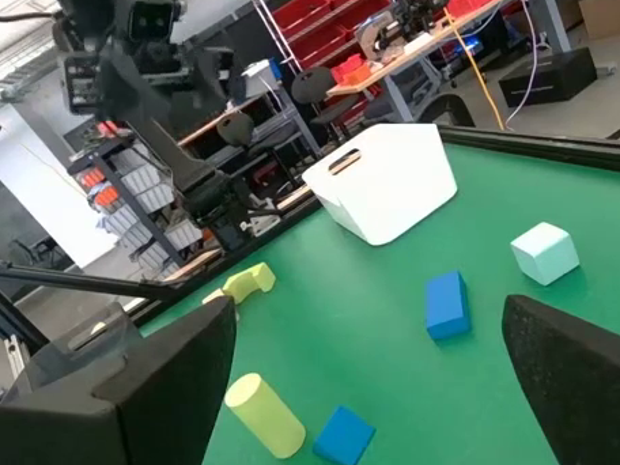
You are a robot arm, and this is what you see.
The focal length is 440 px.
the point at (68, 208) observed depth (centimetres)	419
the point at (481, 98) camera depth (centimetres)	331
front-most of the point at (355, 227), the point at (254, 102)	point at (355, 227)
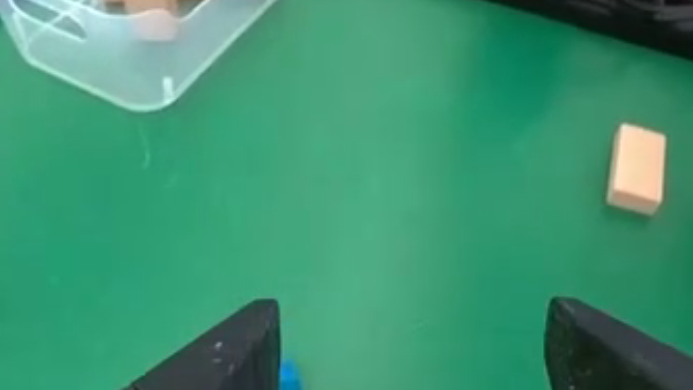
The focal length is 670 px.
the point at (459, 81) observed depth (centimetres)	48
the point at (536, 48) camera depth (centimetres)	51
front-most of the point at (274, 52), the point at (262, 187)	point at (262, 187)
